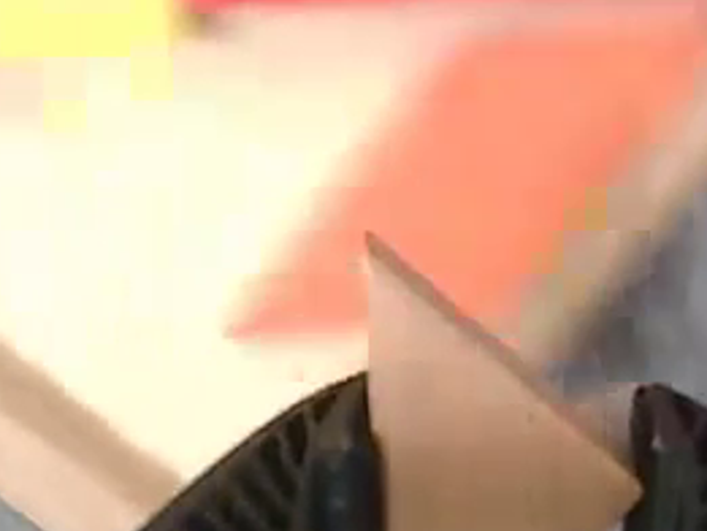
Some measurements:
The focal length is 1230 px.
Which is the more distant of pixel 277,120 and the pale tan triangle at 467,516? pixel 277,120
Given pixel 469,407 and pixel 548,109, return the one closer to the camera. pixel 469,407
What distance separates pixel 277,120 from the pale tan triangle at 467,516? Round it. 6 centimetres
